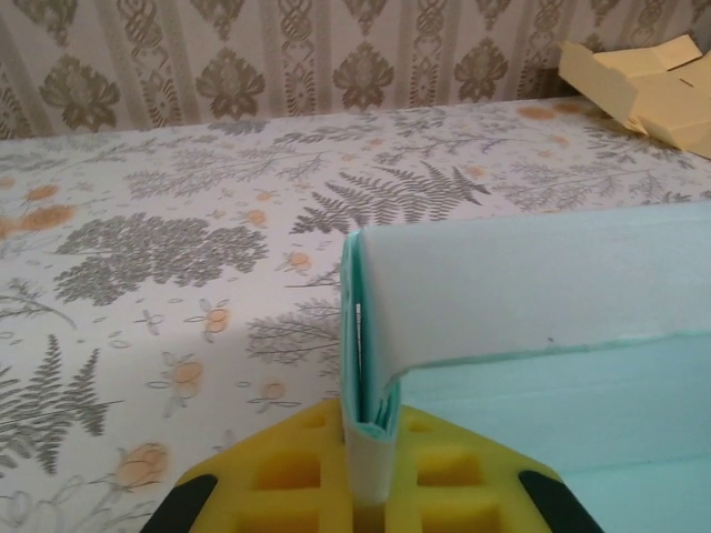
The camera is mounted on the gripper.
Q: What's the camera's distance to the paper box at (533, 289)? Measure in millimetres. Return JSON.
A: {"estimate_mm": 65}
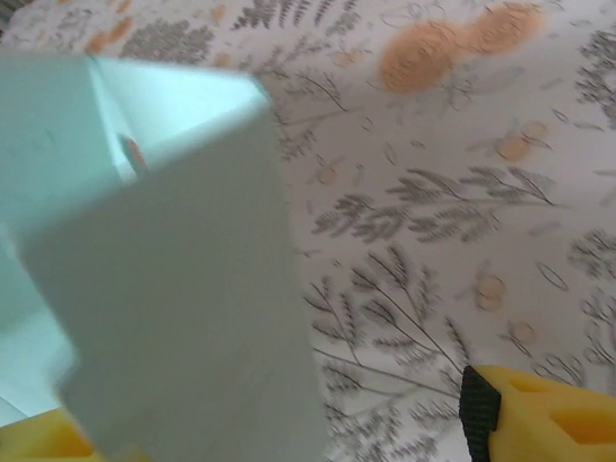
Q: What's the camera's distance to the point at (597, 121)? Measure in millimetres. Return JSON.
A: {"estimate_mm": 166}
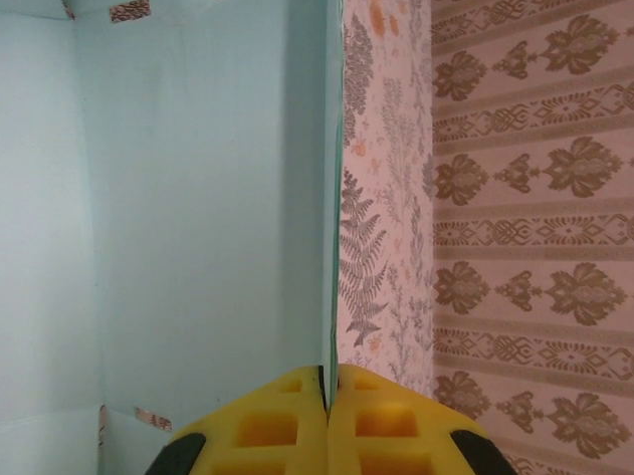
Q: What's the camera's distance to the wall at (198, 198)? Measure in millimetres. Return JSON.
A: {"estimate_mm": 143}
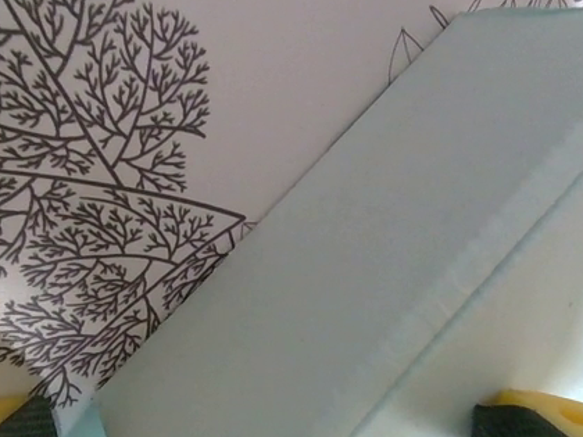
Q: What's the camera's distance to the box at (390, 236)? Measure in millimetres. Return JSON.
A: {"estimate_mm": 81}
